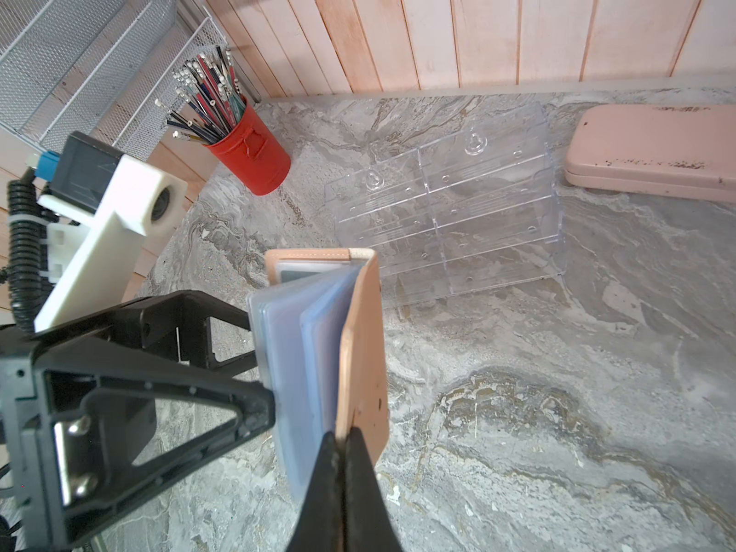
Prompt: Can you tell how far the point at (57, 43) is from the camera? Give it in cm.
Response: Roughly 37.9 centimetres from the viewpoint.

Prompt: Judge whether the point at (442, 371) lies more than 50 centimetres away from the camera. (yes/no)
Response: no

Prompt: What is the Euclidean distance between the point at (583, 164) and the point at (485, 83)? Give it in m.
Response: It's about 0.215 metres.

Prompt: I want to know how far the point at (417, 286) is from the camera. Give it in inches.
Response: Roughly 13.7 inches.

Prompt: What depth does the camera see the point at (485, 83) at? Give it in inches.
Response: Estimated at 17.6 inches.

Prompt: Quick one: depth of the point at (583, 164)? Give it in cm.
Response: Roughly 30.3 centimetres.

